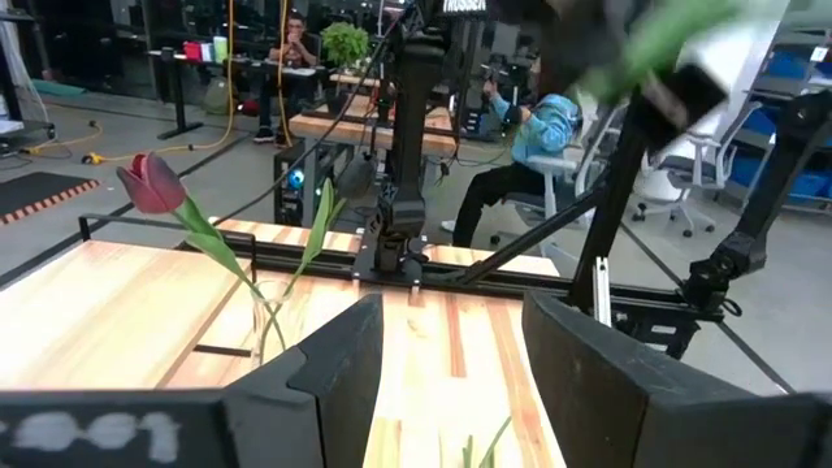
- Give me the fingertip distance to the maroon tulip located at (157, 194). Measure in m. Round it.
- 0.30 metres
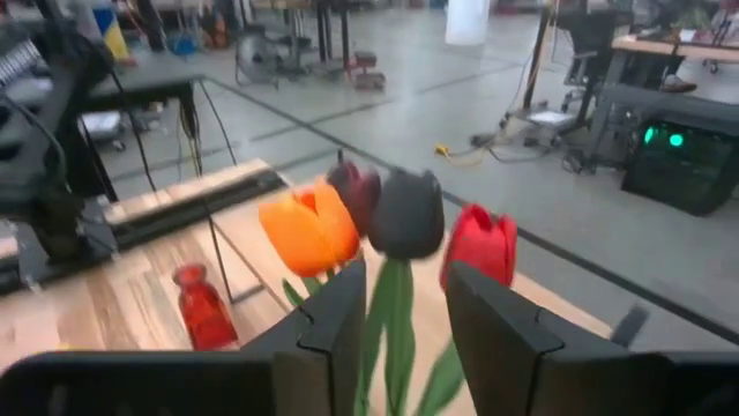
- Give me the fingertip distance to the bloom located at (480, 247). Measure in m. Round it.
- 0.07 metres
